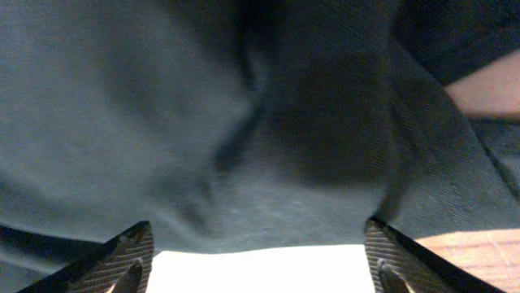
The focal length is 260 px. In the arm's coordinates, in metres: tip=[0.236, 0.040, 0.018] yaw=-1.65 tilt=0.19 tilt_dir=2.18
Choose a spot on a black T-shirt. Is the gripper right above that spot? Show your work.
Black T-shirt: pixel (249, 122)
Where the gripper would land: (264, 205)
Offset right in the image ~ -0.007 m
Offset up in the image ~ 0.036 m
Image right, in the arm's axes = (cos(yaw), sin(yaw)) = (cos(-1.65), sin(-1.65)) = (-0.079, -0.997)
Image up, in the arm's axes = (-sin(yaw), cos(yaw)) = (0.997, -0.079)
Move = offset right * image right + offset up * image up = -0.007 * (-0.079, -0.997) + 0.036 * (0.997, -0.079) = (0.036, 0.004) m
Target = tip + move = (0.236, 0.040) + (0.036, 0.004) = (0.272, 0.044) m
Distance to move = sqrt(0.036**2 + 0.004**2) = 0.036 m
Lined up (within 0.02 m)? 0.036 >= 0.02, so no
